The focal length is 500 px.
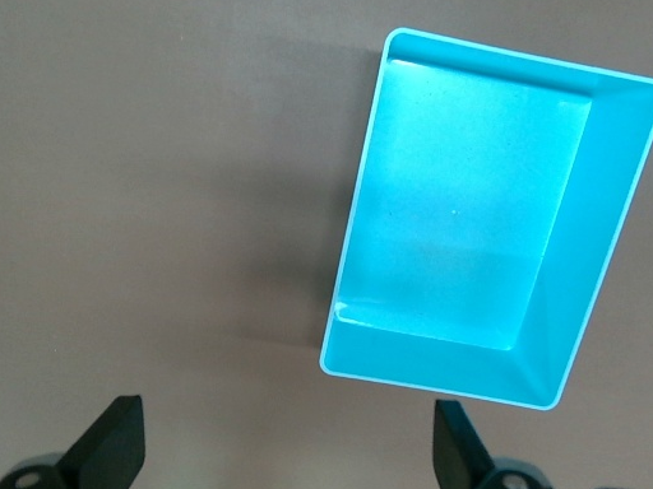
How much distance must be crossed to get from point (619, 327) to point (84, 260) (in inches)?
24.40

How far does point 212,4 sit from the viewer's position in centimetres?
48.0

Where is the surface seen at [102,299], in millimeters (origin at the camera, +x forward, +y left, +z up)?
(570, 259, -64)

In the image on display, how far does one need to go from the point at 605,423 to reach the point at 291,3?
0.61 m

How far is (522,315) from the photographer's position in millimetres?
568

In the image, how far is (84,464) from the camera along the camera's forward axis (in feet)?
0.38

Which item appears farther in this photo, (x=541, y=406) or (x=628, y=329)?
(x=628, y=329)

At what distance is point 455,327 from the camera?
57.5cm

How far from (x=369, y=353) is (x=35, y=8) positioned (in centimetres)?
48.8

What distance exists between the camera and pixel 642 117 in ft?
1.40

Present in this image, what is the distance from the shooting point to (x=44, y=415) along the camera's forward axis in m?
0.61

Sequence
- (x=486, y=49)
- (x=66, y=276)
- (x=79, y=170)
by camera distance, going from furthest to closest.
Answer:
(x=66, y=276), (x=79, y=170), (x=486, y=49)

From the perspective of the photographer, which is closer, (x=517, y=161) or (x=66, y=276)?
(x=517, y=161)

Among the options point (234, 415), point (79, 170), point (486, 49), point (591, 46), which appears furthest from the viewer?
point (234, 415)

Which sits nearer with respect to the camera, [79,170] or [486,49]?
[486,49]

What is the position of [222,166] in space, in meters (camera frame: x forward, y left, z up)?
(0.525, 0.111, 0.084)

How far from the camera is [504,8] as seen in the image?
0.48 meters

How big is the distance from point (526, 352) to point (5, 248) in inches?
23.48

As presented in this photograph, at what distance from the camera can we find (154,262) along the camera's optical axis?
55.6 centimetres

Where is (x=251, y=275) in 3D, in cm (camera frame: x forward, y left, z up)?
(56.0, 8.4, -3.5)

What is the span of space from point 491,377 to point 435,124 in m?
0.27

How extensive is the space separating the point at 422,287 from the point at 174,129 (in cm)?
32.2

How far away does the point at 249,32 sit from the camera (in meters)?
0.49
